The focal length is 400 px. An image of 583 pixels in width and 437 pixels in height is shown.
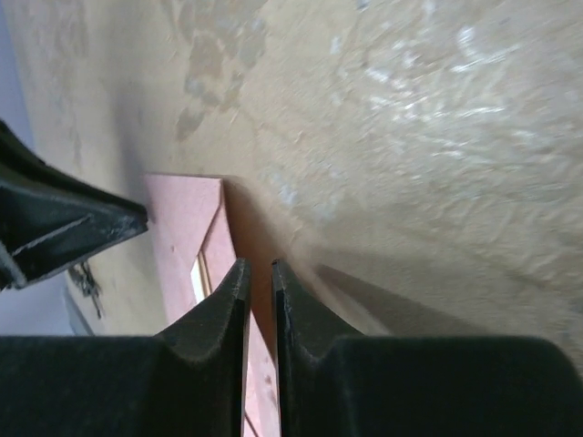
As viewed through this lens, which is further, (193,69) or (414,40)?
(193,69)

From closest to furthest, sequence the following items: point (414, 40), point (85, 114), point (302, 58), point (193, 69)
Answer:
point (414, 40) < point (302, 58) < point (193, 69) < point (85, 114)

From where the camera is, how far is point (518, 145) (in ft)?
0.30

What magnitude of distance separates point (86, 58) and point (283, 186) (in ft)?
0.81

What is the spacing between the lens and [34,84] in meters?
0.49

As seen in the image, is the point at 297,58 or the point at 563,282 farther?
the point at 297,58

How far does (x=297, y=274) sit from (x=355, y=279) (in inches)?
1.24

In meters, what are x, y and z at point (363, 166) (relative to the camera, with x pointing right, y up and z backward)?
(0.022, 0.016, -0.124)

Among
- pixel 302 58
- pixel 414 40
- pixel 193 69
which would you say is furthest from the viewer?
pixel 193 69

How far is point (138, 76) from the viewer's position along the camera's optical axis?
23.5cm

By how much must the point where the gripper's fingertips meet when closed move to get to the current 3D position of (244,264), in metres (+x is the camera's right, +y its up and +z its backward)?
(-0.007, 0.010, -0.010)

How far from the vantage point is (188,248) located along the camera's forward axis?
0.779ft

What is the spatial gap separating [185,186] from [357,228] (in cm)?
12.4

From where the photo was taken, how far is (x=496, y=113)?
9.2cm

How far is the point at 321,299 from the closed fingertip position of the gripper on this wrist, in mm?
25

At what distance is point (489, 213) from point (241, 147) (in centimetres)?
10.5

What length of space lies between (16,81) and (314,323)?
71.9cm

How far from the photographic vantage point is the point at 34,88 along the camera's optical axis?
1.641 ft

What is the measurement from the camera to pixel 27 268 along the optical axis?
0.776 feet

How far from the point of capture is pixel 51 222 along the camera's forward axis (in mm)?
238

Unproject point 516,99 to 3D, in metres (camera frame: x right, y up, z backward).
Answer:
(0.049, 0.026, -0.089)

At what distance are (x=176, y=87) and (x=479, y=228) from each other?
0.16 m

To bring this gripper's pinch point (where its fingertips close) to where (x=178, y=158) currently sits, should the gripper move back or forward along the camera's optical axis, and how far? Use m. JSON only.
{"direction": "forward", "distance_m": 0.073}

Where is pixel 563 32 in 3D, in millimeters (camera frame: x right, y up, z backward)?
(53, 36, -80)

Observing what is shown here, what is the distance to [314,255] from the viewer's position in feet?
0.50

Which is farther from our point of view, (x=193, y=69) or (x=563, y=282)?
(x=193, y=69)

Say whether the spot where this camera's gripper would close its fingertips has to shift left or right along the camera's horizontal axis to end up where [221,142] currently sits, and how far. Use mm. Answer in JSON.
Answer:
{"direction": "left", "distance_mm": 21}
